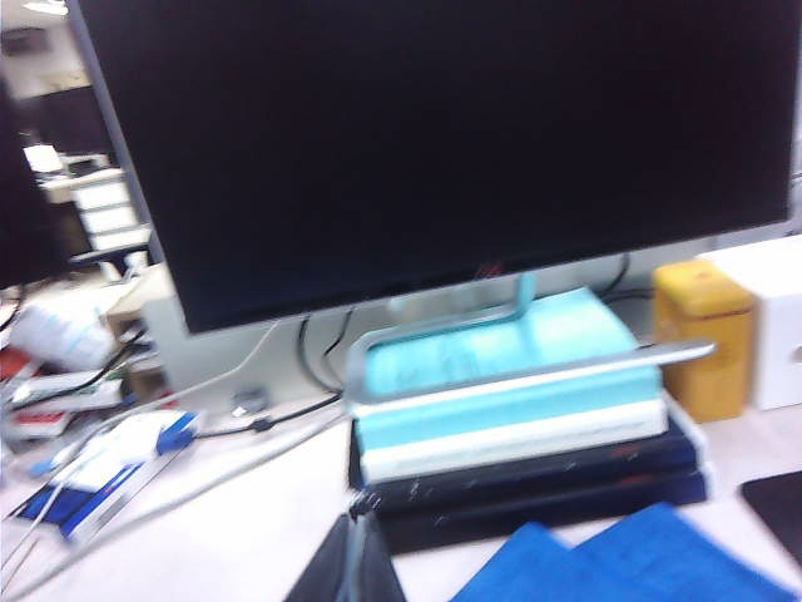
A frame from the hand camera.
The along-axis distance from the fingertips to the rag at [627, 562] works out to 198 mm.
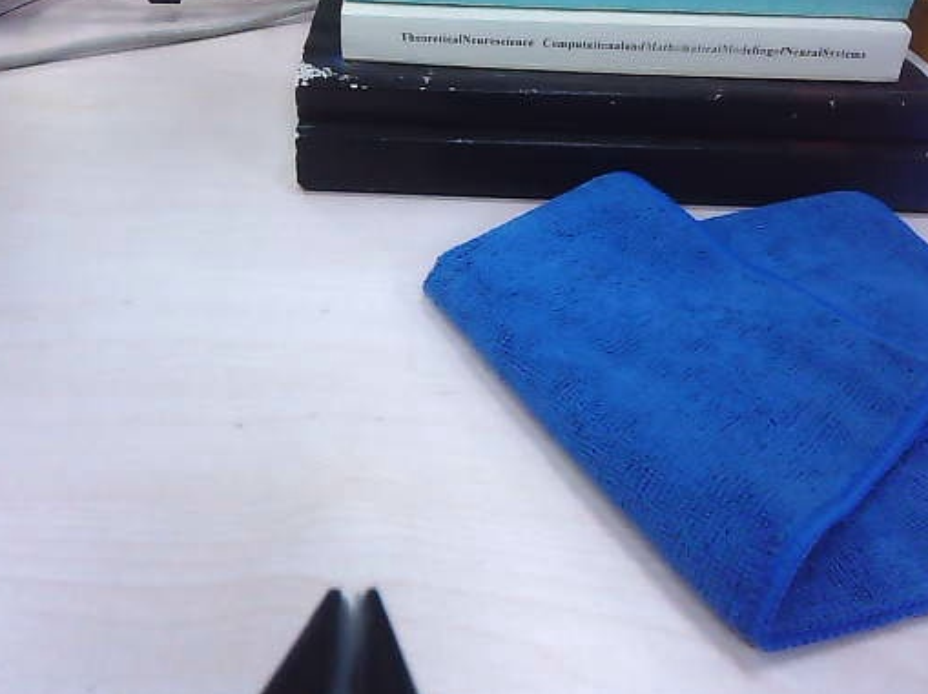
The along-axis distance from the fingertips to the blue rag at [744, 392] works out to 152 mm.
